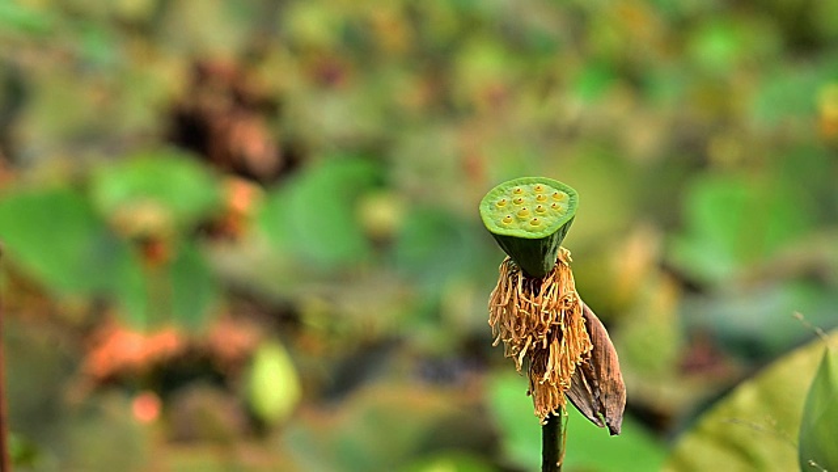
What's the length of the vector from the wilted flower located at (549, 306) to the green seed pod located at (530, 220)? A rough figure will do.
approximately 4 cm
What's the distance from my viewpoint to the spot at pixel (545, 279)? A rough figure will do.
approximately 76 cm
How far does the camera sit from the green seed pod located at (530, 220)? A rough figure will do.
approximately 74 cm
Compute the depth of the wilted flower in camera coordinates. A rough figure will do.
approximately 76 cm
